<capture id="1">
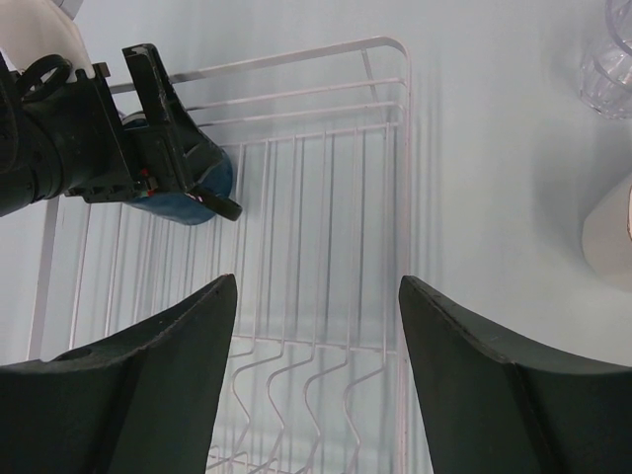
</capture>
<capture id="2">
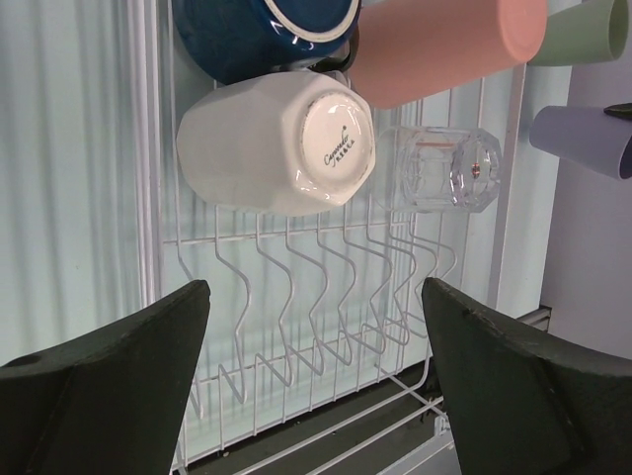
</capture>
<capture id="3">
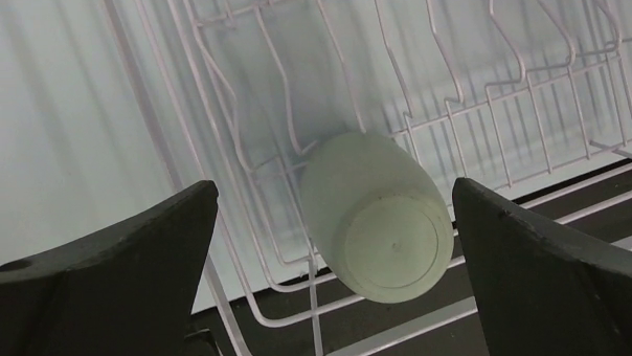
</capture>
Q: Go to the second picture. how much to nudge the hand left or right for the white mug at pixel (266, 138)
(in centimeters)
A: That's 2.2 cm left.
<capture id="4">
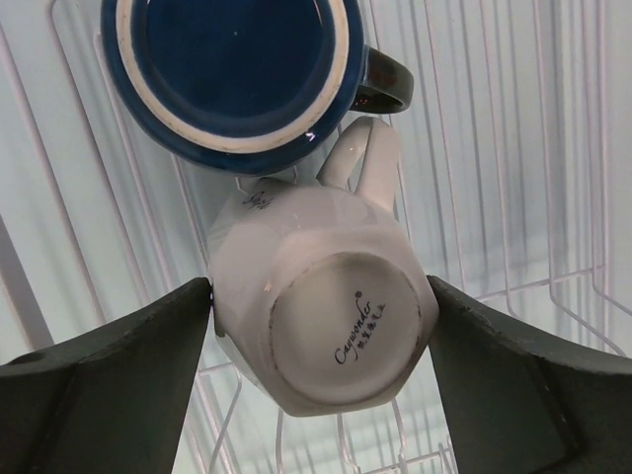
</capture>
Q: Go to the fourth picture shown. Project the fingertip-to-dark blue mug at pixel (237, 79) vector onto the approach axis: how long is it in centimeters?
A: 3.4 cm in the pointing direction.
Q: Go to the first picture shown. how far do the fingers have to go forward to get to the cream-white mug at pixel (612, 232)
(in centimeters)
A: 6.0 cm from the fingertips.
